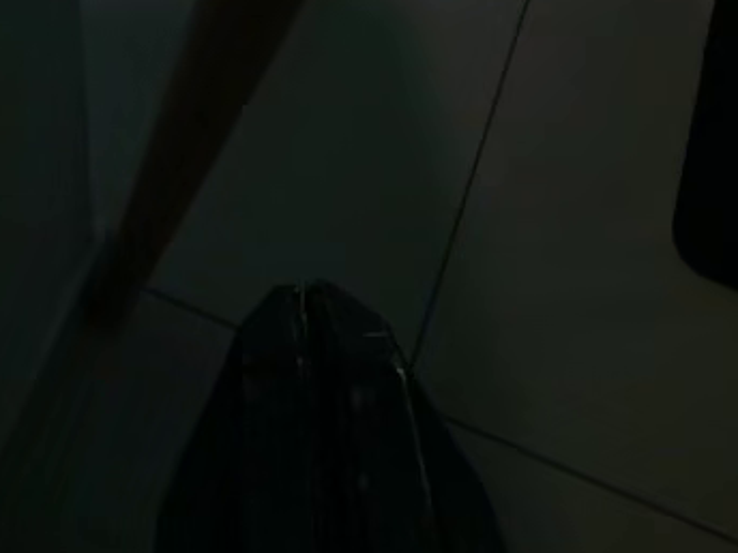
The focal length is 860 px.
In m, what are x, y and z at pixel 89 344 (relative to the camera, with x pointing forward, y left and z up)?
(0.718, 0.242, -0.060)

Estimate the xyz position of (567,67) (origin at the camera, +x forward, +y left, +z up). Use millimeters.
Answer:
(949, -212, 227)

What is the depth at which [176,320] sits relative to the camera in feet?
2.45

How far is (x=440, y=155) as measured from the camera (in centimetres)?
87.5

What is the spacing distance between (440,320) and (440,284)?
3.6 centimetres

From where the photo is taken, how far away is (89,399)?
0.70 metres

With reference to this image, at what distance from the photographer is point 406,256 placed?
0.83m

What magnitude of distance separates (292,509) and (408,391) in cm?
1.9

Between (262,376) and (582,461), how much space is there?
0.77 metres

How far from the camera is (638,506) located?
81.5 cm

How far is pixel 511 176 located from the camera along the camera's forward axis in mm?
889

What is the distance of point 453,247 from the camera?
846mm

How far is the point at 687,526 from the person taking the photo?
82.2 centimetres

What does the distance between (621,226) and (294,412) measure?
34.01 inches

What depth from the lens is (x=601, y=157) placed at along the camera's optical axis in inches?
36.41

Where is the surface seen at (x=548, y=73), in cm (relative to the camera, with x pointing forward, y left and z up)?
(94.1, -19.0, 21.8)
